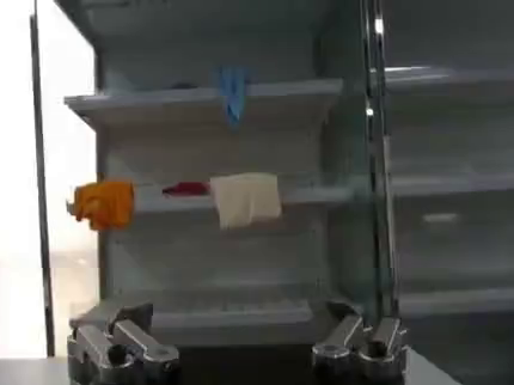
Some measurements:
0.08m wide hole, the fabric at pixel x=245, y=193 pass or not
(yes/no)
no

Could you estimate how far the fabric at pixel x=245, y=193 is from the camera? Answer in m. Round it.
1.2m

